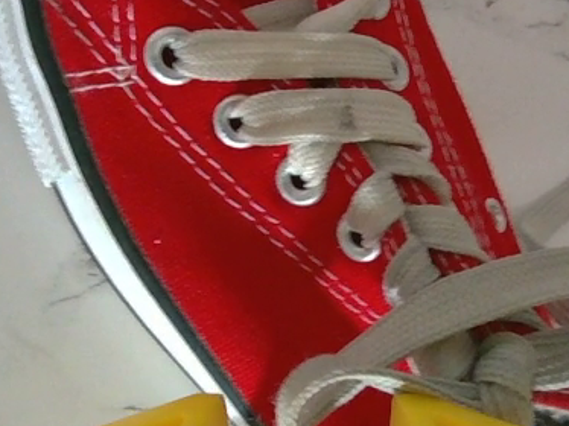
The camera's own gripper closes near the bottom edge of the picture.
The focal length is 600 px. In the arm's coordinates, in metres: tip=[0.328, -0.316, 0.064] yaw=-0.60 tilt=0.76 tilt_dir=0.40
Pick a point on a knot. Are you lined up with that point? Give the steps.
Knot: pixel (504, 375)
Where the gripper would land if lowered vertically: (305, 423)
Offset right in the picture: about 0.023 m
Offset up in the picture: about 0.009 m
Picture right, in the arm's axes = (cos(yaw), sin(yaw)) = (cos(-0.60), sin(-0.60)) = (0.825, -0.565)
Picture up, in the arm's axes = (-sin(yaw), cos(yaw)) = (0.565, 0.825)
Move = offset right * picture right + offset up * picture up = 0.023 * (0.825, -0.565) + 0.009 * (0.565, 0.825) = (0.024, -0.006) m
Target = tip + move = (0.328, -0.316) + (0.024, -0.006) = (0.352, -0.322) m
Distance to move = sqrt(0.024^2 + (-0.006)^2) = 0.025 m
Lined up (within 0.02 m)? 0.025 >= 0.02, so no
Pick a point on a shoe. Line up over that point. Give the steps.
Shoe: pixel (247, 120)
Where the gripper would land if lowered vertically: (305, 423)
Offset right in the picture: about -0.007 m
Offset up in the picture: about 0.052 m
Picture right, in the arm's axes = (cos(yaw), sin(yaw)) = (cos(-0.60), sin(-0.60)) = (0.825, -0.565)
Picture up, in the arm's axes = (-sin(yaw), cos(yaw)) = (0.565, 0.825)
Move = offset right * picture right + offset up * picture up = -0.007 * (0.825, -0.565) + 0.052 * (0.565, 0.825) = (0.024, 0.047) m
Target = tip + move = (0.328, -0.316) + (0.024, 0.047) = (0.352, -0.269) m
Distance to move = sqrt(0.024^2 + 0.047^2) = 0.053 m
Lined up before the move (within 0.02 m)? 0.053 >= 0.02, so no
